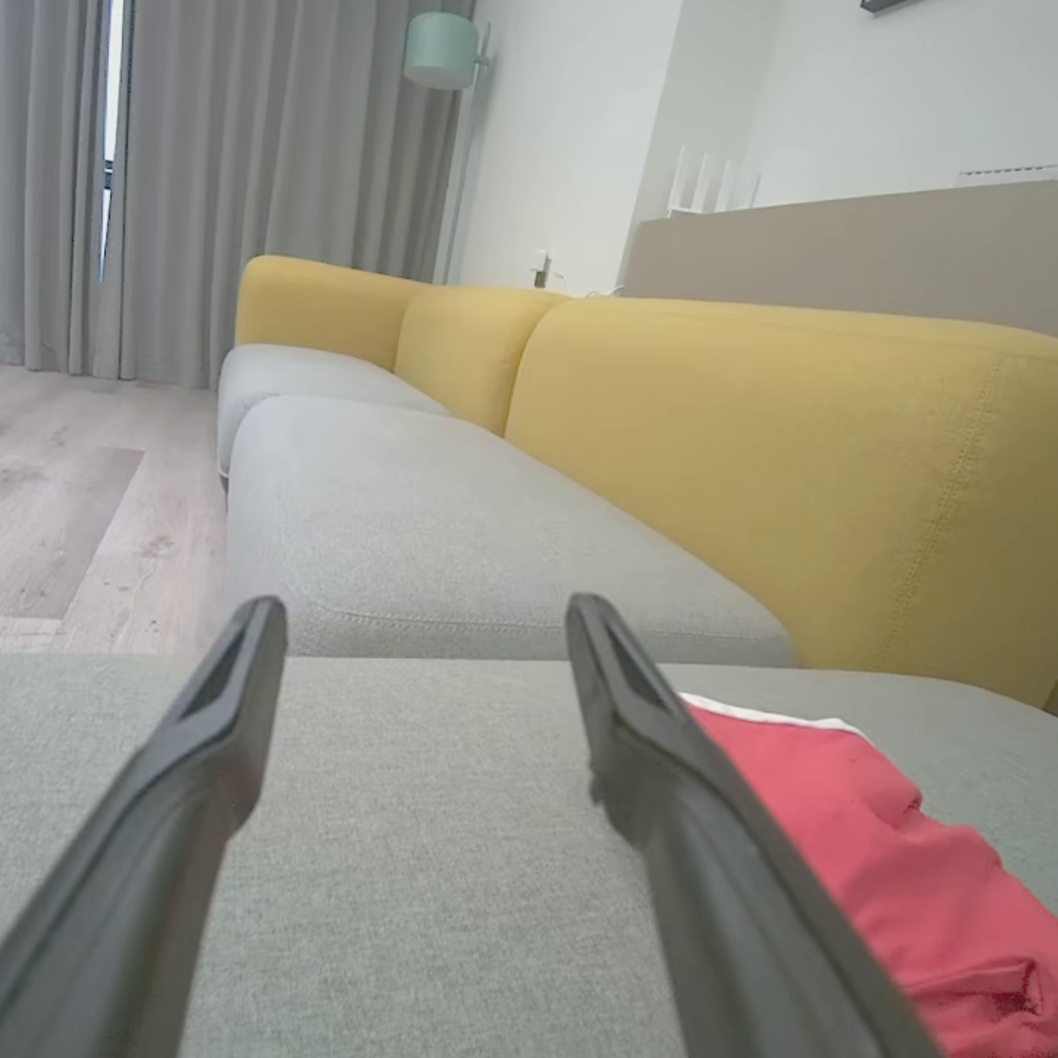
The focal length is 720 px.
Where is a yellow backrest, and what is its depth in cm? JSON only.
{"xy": [886, 460], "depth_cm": 73.4}
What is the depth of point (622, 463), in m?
1.199
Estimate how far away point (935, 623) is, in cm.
72.2
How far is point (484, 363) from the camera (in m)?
1.807
